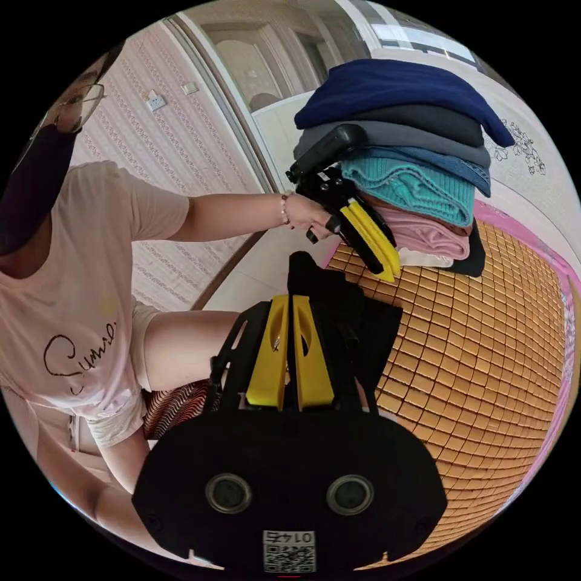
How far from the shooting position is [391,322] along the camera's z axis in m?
0.362

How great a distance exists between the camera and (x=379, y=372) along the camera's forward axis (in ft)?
1.116
